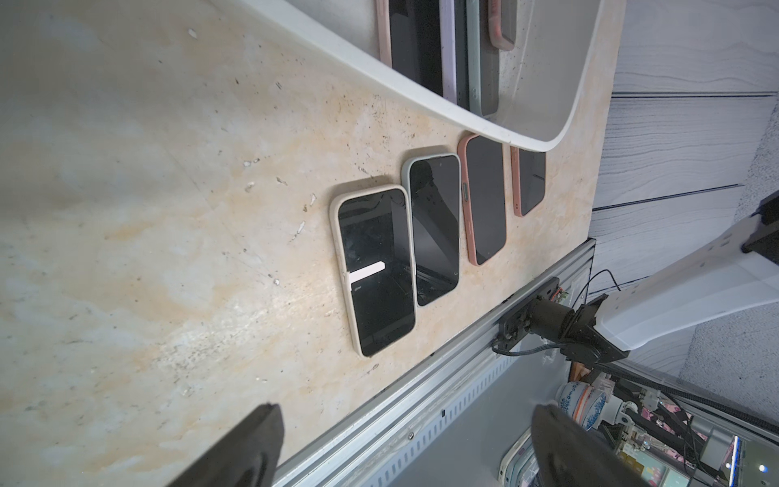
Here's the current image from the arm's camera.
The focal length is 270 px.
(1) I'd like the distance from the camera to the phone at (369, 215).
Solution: Relative to the camera, the phone at (369, 215) sits at a depth of 9.0 in.
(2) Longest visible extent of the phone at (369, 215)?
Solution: The overall length of the phone at (369, 215) works out to 5.7 in.
